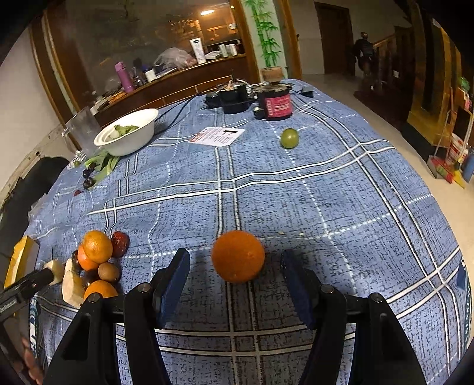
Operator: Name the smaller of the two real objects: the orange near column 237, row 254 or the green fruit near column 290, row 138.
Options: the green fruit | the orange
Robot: the green fruit
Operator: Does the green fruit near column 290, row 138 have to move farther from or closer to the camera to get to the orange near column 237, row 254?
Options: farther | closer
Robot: closer
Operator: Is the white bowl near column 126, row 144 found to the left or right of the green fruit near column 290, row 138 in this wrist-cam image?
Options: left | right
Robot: left
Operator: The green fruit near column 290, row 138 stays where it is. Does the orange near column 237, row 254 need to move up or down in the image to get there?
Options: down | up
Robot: up
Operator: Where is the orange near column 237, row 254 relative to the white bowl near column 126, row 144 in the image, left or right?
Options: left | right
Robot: right
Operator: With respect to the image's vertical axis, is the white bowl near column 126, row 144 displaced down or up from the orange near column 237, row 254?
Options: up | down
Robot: up
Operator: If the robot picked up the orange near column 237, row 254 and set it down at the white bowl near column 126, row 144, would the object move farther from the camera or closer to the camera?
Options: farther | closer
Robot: farther
